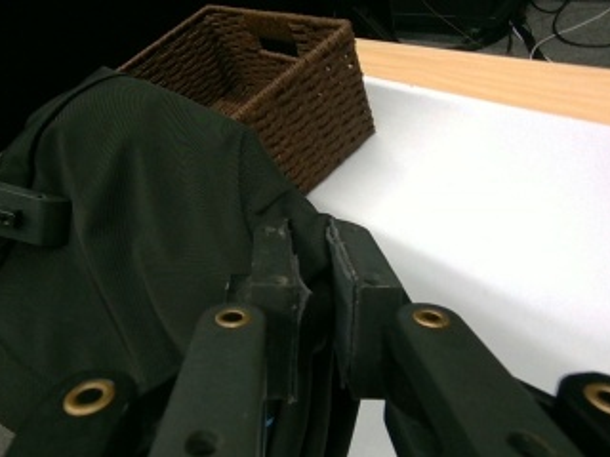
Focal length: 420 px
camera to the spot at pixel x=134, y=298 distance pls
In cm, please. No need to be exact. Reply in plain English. About 16 cm.
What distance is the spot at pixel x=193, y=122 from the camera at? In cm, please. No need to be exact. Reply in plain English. It's 17 cm away.
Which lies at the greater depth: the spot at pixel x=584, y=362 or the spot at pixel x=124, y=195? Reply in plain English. The spot at pixel x=584, y=362 is more distant.
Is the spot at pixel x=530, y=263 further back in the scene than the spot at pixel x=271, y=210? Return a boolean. true
